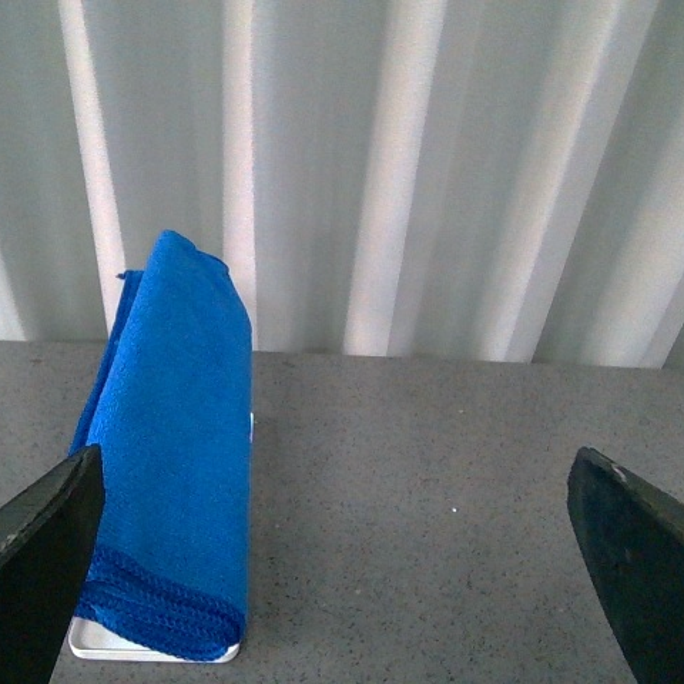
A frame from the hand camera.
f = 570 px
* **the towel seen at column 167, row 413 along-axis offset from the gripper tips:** 0.183 m.
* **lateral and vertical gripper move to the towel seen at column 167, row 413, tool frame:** 0.071 m left; 0.122 m down.
